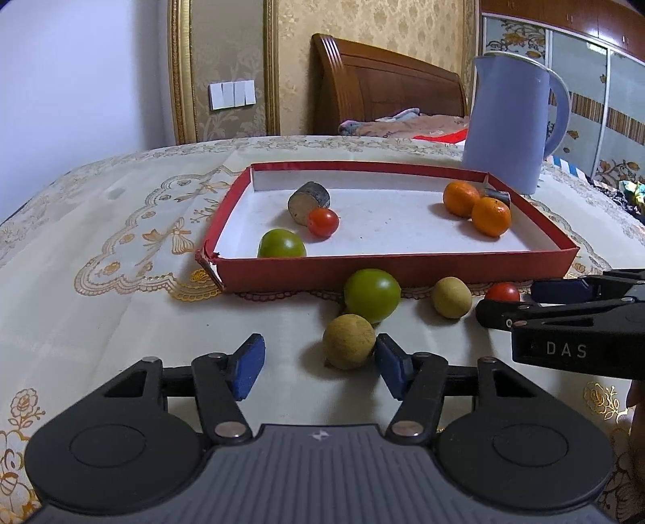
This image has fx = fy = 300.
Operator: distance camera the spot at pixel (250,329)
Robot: About 7 in.
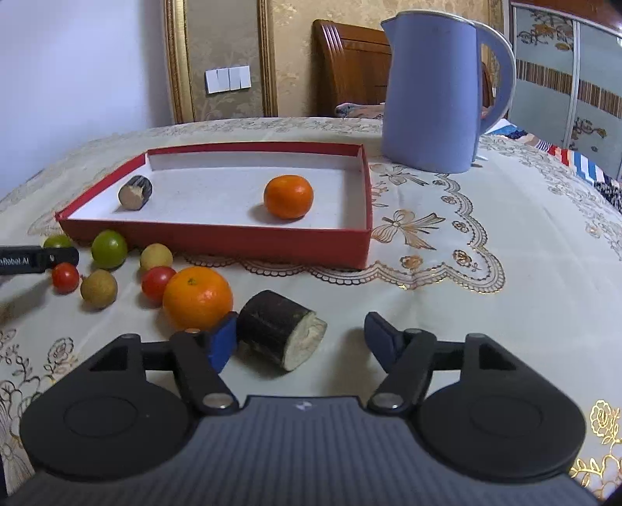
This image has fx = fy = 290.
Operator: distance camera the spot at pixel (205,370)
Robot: About 3 in.
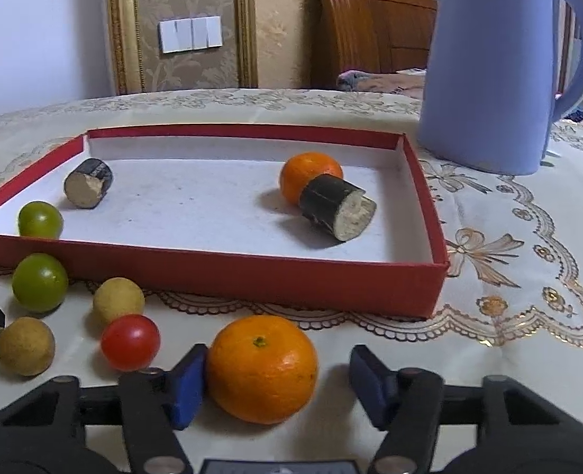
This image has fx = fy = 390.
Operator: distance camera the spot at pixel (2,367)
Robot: About 6 in.
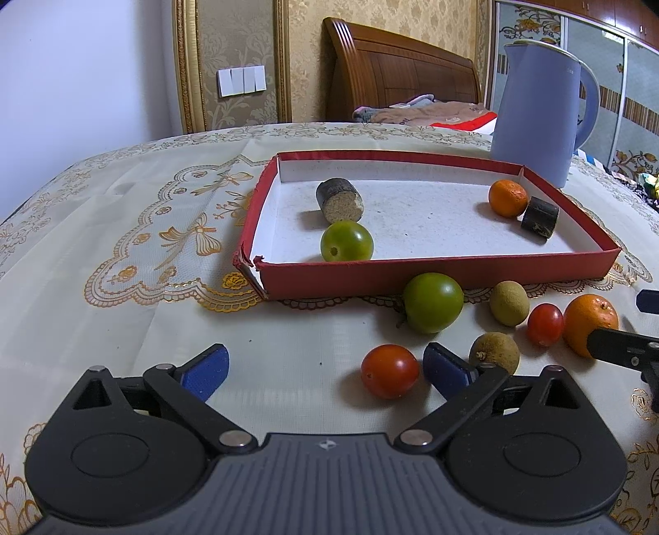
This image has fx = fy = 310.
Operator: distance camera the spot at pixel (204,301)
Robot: About 7 in.
